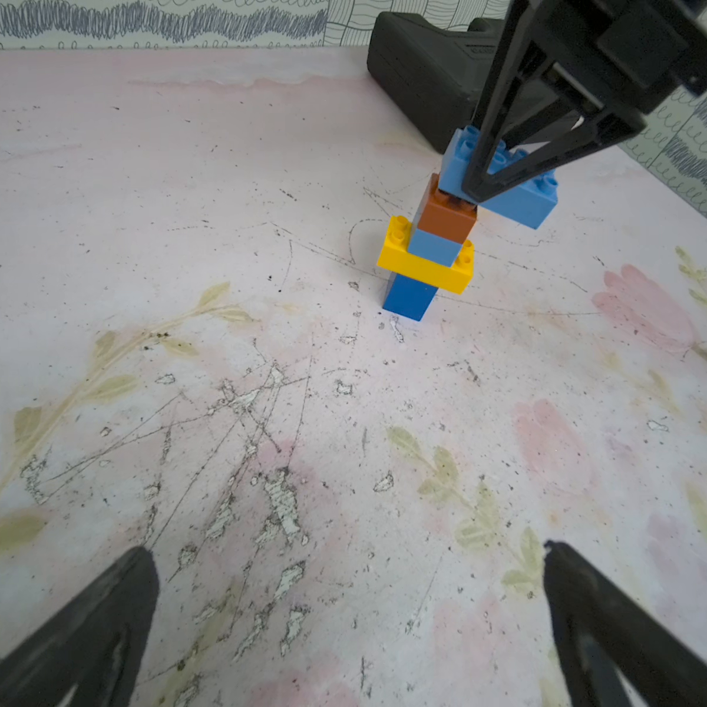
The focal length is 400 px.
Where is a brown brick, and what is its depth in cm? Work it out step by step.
Pixel: (445, 217)
Edge pixels: (423, 199), (476, 219)
Size in the image = sqrt((476 - 423)^2 + (219 - 199)^2) = 57 px
Actual size ≈ 3.4 cm
Distance = focal length * actual size / size in the image = 400 * 3.4 / 57 = 23.9 cm
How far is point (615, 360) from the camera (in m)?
0.339
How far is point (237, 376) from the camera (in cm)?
25.5
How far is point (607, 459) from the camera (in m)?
0.283
